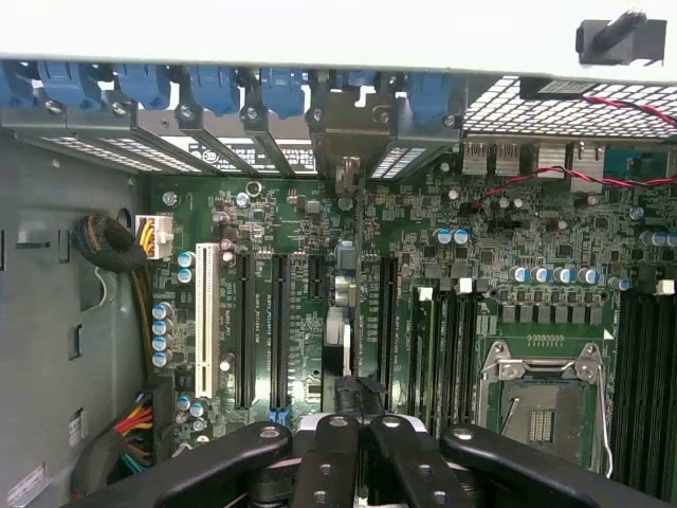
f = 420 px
Seen from the camera, pixel (371,101) lies at a depth of 12.6 centimetres.
The distance between the lens and pixel (87,31) is 8.6 centimetres.
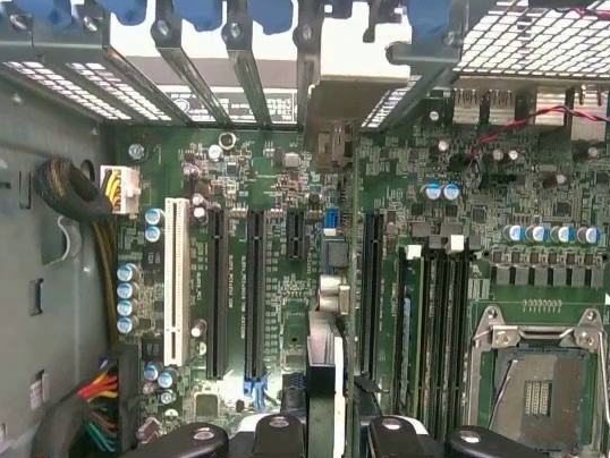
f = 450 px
Seen from the camera, pixel (133,83) lies at a depth of 16.3 centimetres.
The distance between the lens and pixel (552,391) is 23.9 centimetres.
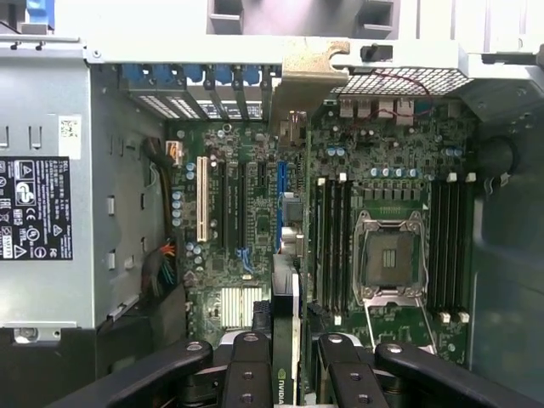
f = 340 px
Seen from the camera, pixel (453,354) lies at a depth of 36.5 centimetres.
The distance between the lens and pixel (112,235) is 23.5 centimetres.
